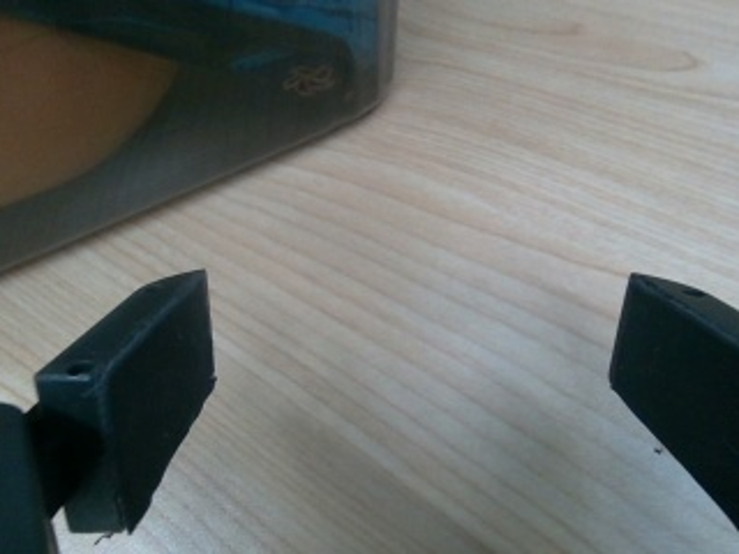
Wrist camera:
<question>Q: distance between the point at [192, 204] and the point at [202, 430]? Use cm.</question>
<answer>7.4</answer>
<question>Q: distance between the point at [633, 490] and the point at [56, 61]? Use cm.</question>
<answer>15.8</answer>
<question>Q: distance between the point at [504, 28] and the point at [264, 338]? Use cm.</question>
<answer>15.1</answer>
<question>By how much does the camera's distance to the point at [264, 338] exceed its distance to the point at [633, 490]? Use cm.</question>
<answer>2.6</answer>
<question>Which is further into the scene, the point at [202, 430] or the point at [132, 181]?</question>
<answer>point at [132, 181]</answer>
